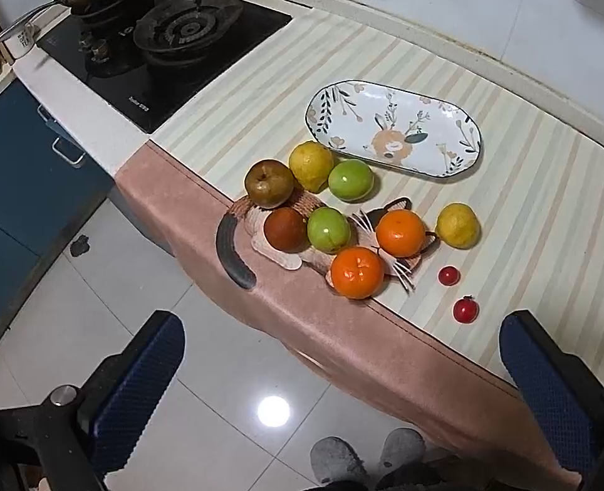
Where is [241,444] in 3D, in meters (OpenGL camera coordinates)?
(-0.204, -0.641, -1.108)

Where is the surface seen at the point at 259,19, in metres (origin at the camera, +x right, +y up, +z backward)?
(-0.103, 0.487, -0.731)

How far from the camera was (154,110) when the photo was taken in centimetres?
64.3

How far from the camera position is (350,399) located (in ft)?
3.736

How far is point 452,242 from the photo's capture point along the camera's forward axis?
0.469m

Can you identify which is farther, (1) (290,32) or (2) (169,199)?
(1) (290,32)

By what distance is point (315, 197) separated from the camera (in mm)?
543

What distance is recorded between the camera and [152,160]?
59.8cm

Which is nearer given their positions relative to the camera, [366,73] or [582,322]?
[582,322]

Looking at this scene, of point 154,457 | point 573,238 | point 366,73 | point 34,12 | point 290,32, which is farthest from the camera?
point 154,457

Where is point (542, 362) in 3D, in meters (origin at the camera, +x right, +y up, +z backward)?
(0.061, -0.033, -0.083)

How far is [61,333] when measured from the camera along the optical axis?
1.294 m

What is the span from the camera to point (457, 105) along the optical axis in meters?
0.593

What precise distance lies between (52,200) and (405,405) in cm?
139.7

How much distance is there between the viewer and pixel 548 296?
1.471ft

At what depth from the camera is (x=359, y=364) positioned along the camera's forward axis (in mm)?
449

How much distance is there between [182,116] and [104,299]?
3.296 feet

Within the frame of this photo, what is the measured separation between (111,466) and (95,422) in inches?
0.53

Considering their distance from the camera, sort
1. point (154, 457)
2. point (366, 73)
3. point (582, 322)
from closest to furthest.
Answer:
1. point (582, 322)
2. point (366, 73)
3. point (154, 457)

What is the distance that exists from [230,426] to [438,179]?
100.8cm

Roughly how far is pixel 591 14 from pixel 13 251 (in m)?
1.792

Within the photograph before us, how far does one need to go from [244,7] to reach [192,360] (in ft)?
3.508

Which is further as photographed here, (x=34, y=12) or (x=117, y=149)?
(x=34, y=12)
